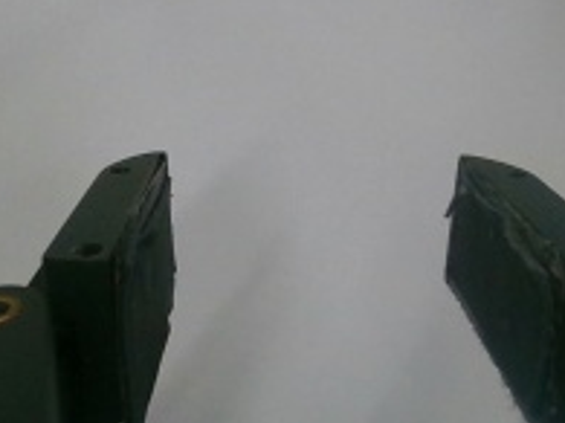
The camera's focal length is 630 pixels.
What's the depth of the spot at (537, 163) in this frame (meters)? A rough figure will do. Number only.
0.20

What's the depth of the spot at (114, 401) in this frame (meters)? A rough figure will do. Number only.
0.08

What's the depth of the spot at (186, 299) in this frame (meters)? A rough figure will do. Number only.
0.16

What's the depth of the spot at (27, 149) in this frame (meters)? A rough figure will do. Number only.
0.17

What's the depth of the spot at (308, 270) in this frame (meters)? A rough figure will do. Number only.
0.17

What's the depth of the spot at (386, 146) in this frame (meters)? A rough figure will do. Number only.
0.19

